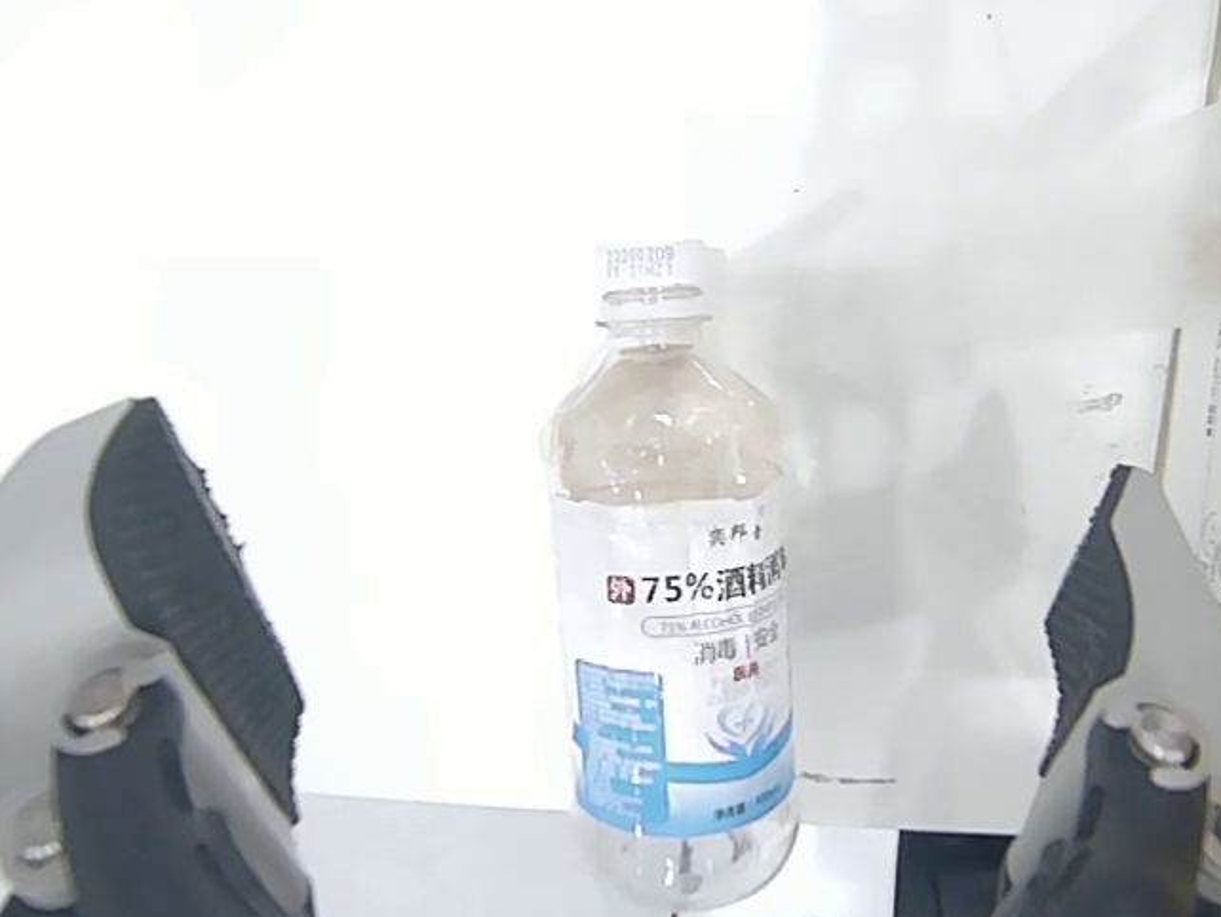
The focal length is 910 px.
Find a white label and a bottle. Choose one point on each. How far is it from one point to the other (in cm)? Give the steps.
White label: at (672, 600), depth ≈ 21.5 cm
Bottle: at (662, 453), depth ≈ 21.5 cm
Offset across the image ≈ 3.5 cm
Depth offset = 21.5 - 21.5 = 0.0 cm
Straight-line distance = sqrt(offset across the image^2 + depth offset^2) = sqrt(3.5^2 + 0.0^2) = 3.5 cm
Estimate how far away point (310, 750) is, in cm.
31.5
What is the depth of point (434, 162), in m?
0.270
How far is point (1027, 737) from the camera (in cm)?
29.8
